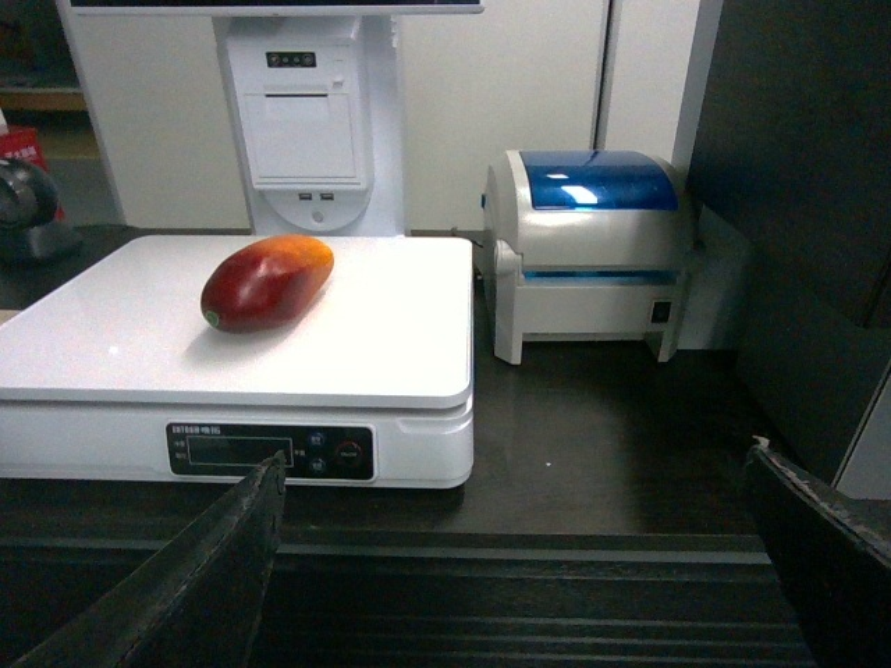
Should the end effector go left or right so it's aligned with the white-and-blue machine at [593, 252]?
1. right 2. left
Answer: 1
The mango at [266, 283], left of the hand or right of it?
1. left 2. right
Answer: 1
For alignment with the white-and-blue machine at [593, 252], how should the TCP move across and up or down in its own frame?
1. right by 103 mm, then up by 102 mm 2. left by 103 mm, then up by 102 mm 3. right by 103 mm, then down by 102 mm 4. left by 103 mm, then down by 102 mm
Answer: 3
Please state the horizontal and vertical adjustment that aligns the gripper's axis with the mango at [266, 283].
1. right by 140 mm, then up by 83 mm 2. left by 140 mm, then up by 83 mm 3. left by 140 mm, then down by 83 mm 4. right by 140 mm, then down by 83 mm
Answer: 3
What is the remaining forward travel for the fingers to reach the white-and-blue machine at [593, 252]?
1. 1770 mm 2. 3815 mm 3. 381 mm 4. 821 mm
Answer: 3
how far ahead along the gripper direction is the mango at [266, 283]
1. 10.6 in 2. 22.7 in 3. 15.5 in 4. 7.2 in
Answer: 1
